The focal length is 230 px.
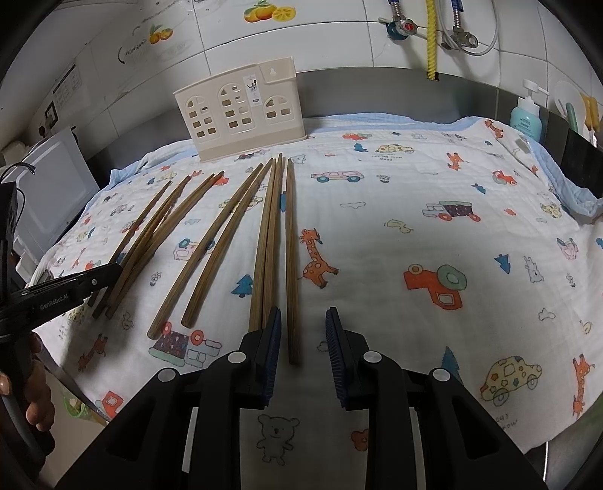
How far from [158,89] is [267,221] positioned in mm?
501

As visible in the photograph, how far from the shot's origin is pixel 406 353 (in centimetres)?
10.5

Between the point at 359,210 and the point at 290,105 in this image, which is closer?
the point at 359,210

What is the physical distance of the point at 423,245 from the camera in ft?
0.502

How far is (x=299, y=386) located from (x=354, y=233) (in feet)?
0.379

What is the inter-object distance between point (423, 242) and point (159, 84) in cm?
60.2

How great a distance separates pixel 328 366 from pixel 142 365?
0.415 ft

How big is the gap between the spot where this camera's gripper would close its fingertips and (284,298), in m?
0.021

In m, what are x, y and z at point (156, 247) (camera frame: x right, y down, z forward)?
(-0.151, -0.009, 0.209)

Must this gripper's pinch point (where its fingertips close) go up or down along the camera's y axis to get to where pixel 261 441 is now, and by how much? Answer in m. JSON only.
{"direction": "down", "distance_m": 0.053}

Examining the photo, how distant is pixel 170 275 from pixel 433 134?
422mm

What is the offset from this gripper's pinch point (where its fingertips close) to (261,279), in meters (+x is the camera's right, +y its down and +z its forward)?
(-0.028, -0.021, 0.025)

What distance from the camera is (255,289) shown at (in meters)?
0.151

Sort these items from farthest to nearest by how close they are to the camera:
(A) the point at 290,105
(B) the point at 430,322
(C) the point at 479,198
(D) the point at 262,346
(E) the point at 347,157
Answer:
(A) the point at 290,105
(E) the point at 347,157
(C) the point at 479,198
(B) the point at 430,322
(D) the point at 262,346

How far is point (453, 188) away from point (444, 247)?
95 mm

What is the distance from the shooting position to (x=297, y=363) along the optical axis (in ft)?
0.371

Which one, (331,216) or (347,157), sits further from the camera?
(347,157)

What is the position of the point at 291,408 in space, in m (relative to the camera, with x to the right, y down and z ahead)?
(-0.005, 0.075, 0.097)

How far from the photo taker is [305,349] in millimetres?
119

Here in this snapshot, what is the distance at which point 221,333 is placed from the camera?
0.436 ft

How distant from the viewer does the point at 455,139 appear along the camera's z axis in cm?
28.8

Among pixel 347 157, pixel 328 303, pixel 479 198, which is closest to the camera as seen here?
pixel 328 303

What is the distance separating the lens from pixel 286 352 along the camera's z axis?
0.390 ft

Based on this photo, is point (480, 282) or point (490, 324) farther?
point (480, 282)

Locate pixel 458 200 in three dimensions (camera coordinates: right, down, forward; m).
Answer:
(0.151, -0.053, 0.181)

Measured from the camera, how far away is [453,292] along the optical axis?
12.2 centimetres

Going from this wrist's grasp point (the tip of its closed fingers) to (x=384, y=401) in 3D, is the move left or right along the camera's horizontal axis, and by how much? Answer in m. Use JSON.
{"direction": "right", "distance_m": 0.023}
